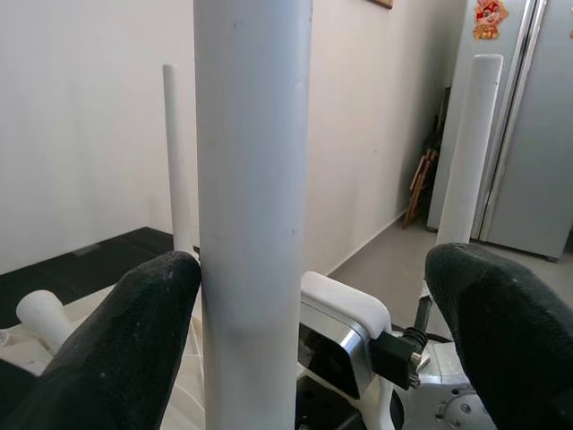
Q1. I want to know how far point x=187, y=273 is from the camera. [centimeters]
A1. 8.7

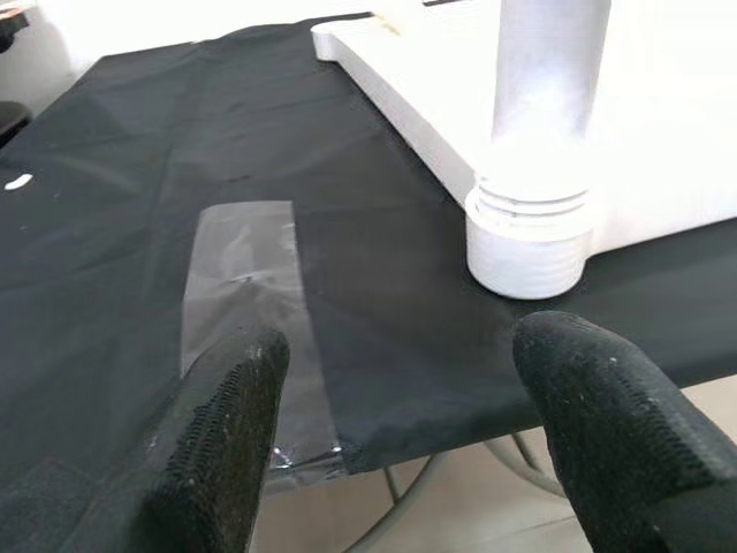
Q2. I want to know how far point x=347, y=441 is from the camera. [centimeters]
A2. 18.1

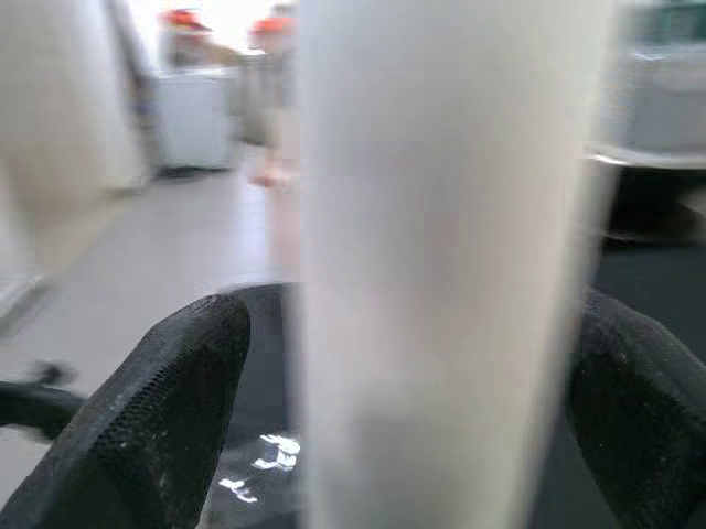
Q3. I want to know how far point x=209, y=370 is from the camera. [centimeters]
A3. 7.4

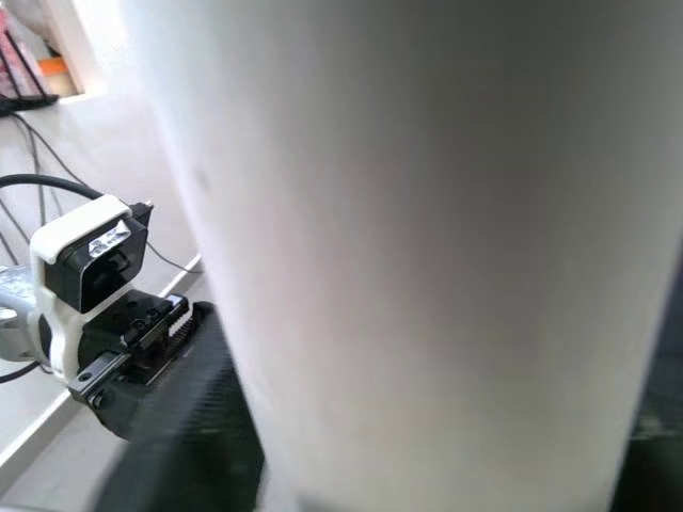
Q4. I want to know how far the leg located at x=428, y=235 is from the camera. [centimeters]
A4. 4.9

